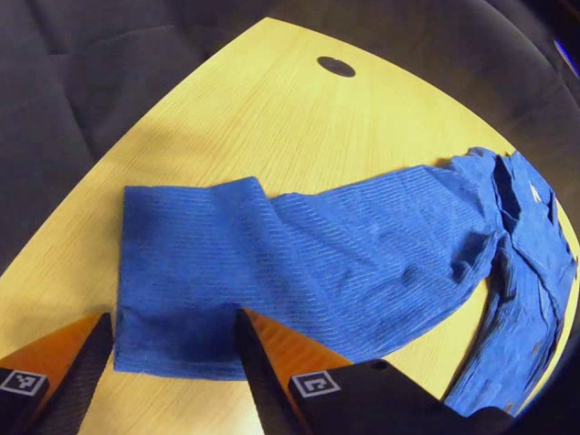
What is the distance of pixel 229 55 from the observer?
0.308 m

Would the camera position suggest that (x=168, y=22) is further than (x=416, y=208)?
Yes

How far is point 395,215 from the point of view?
23.9 cm

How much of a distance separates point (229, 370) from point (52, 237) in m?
0.146

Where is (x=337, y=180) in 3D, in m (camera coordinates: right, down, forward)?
(0.042, -0.035, 0.249)

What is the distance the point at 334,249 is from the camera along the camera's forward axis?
198mm

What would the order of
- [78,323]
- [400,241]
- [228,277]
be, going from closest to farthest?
[78,323]
[228,277]
[400,241]

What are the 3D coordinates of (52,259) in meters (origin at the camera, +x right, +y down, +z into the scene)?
(-0.142, 0.031, 0.133)

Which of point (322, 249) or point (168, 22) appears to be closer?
point (322, 249)

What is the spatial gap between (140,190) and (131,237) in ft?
0.129

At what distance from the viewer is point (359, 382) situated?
77mm

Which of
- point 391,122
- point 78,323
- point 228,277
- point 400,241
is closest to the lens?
point 78,323

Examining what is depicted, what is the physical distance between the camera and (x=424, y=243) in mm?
231

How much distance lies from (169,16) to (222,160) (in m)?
0.399

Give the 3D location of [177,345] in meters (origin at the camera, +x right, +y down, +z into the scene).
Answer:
(-0.054, 0.079, 0.133)

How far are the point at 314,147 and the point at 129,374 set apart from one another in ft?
0.808

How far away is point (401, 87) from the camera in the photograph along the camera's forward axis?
0.391m

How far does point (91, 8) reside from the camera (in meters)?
0.248

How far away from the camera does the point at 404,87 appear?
394 millimetres

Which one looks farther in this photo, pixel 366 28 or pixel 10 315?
pixel 366 28

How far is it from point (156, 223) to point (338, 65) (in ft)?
1.172

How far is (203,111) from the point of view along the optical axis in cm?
24.4

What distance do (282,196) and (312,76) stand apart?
0.223 metres
